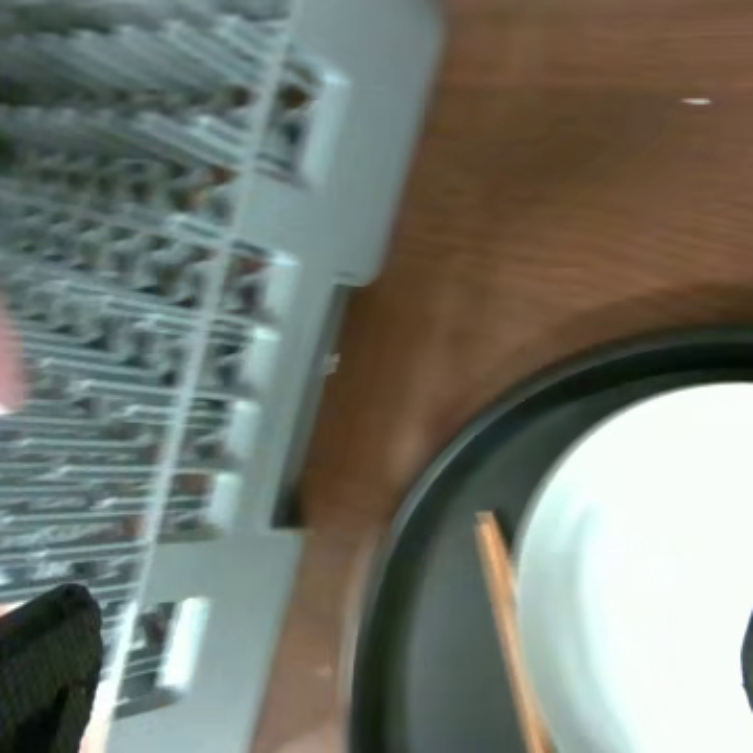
Operator: Which side, right or left, should the arm veer to deliberately nudge the plate at 743,490?
Options: right | left
Robot: right
Operator: After spinning the image a half circle, would the plate at 743,490 lie right or left of centre?
Options: left | right
Robot: left
